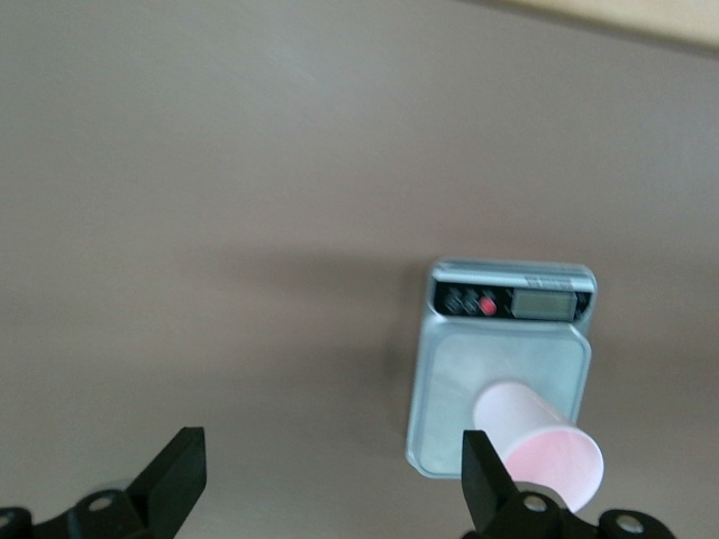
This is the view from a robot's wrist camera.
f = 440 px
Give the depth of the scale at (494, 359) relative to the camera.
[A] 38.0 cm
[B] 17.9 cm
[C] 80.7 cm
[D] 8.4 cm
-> A
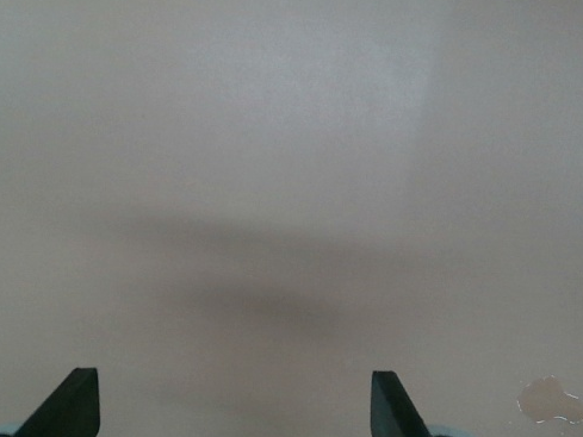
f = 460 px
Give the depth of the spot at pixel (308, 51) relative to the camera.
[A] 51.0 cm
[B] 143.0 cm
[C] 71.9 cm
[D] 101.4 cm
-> A
